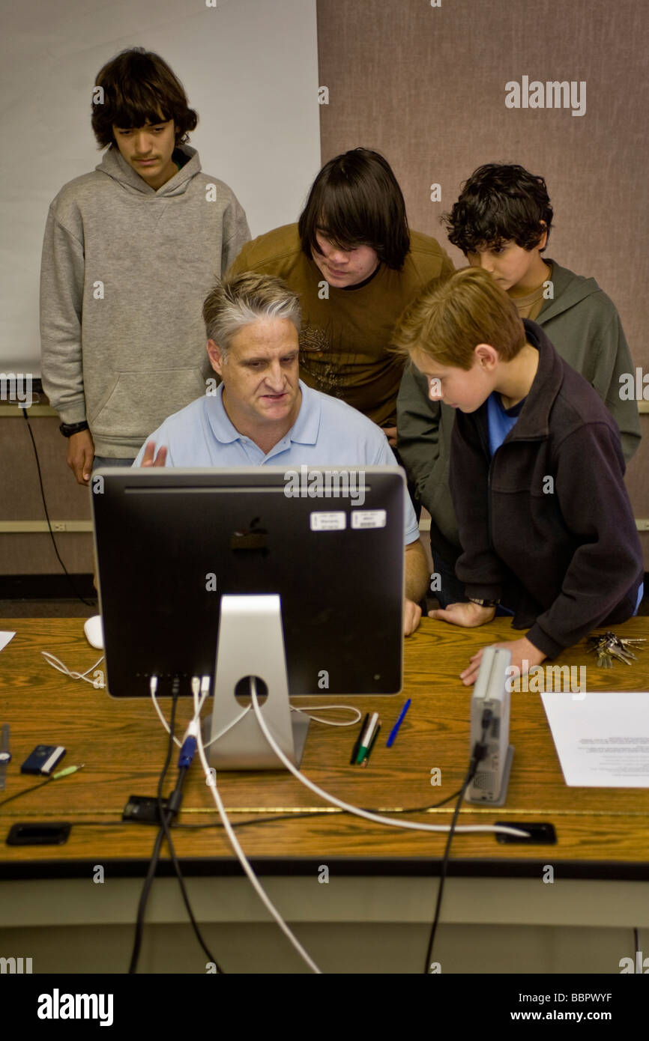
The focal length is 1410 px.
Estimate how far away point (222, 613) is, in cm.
218.2
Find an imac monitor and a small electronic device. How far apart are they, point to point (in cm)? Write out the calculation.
Imac monitor: at (250, 560), depth ≈ 220.9 cm
Small electronic device: at (494, 731), depth ≈ 211.8 cm
Offset in the image plane ≈ 45.2 cm
Depth offset = 220.9 − 211.8 = 9.1 cm
Distance = √(offset in the image plane² + depth offset²) = √(45.2² + 9.1²) = 46.1 cm
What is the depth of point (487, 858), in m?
2.066
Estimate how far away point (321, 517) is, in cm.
219.0
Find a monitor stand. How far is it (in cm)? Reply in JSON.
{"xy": [266, 664], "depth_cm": 219.3}
